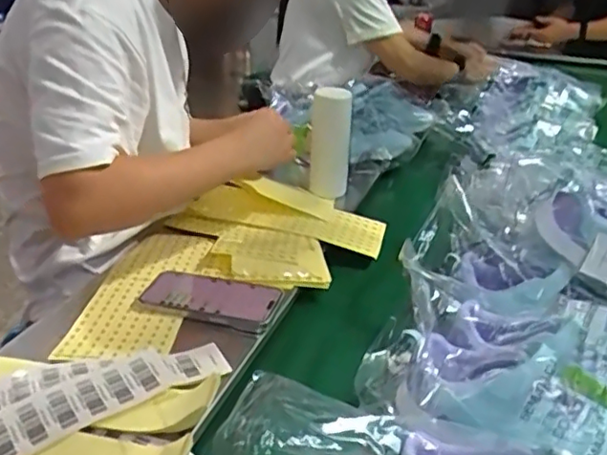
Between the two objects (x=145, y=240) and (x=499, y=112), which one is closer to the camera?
(x=145, y=240)

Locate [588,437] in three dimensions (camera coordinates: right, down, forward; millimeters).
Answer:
(236, 174, 512)

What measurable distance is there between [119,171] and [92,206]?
2.27 inches

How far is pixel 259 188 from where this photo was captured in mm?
936

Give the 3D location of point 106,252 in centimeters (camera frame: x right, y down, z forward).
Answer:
(-27.5, 3.5, 86.2)

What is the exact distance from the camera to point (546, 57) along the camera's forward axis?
2265 millimetres

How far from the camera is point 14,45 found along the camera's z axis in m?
0.740

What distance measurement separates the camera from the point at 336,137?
990 millimetres

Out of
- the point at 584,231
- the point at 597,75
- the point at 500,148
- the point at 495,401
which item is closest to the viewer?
the point at 495,401

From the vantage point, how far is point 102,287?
736 mm

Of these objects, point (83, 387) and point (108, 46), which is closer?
point (83, 387)

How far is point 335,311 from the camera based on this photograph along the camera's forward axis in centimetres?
78.0

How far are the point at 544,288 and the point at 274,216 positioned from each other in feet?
1.259

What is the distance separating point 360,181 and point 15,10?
641 millimetres

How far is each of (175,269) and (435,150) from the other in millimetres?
702

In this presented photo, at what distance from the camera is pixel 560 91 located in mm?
1381

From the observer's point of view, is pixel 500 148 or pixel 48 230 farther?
pixel 500 148

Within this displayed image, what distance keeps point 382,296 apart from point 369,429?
34.0cm

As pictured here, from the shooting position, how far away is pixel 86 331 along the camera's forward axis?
2.193 ft

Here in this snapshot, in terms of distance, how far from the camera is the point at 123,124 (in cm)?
71.9

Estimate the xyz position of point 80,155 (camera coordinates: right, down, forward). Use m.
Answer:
(-0.237, -0.077, 0.657)

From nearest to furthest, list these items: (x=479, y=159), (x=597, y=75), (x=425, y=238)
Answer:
(x=425, y=238) < (x=479, y=159) < (x=597, y=75)

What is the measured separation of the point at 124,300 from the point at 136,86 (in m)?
0.258
